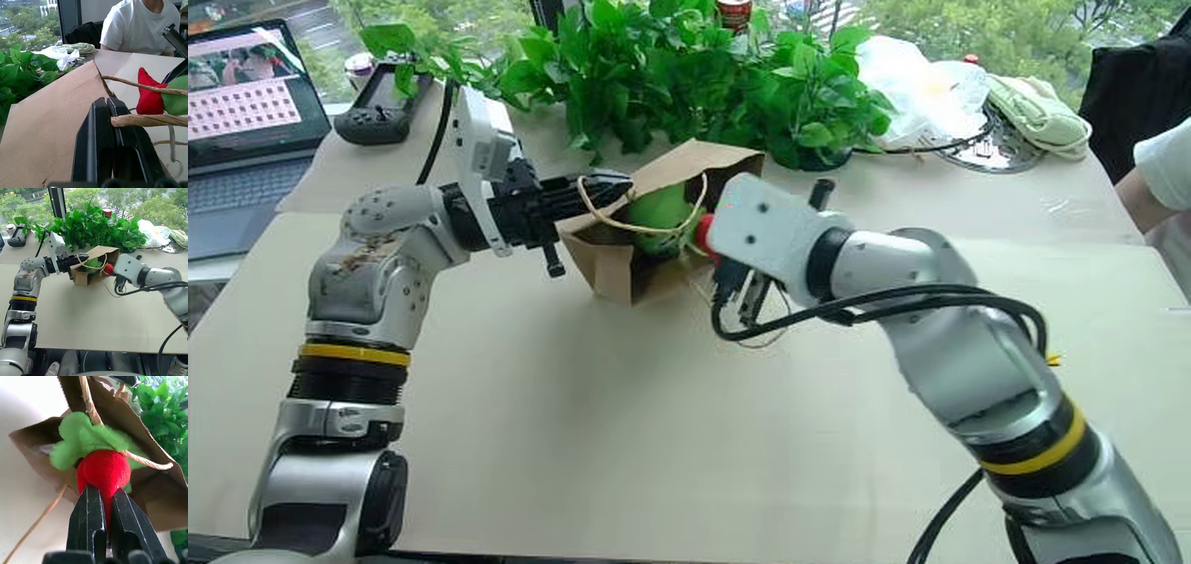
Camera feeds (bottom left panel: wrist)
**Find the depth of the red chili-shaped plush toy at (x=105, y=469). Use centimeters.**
8.3

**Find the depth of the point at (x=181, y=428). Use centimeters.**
33.8

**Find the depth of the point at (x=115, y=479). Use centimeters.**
8.1

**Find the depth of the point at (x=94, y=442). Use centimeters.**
9.7

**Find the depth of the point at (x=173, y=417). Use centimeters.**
34.3

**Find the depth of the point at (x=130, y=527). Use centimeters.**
6.1

